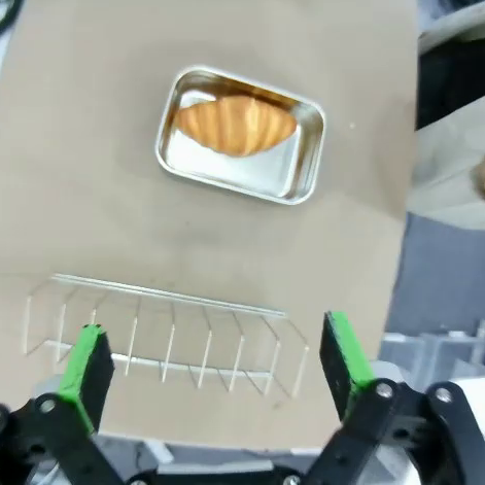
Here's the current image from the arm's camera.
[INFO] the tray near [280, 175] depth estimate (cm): 48
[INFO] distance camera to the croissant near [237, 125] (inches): 16
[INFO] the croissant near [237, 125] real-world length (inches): 5
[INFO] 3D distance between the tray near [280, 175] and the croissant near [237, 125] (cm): 10
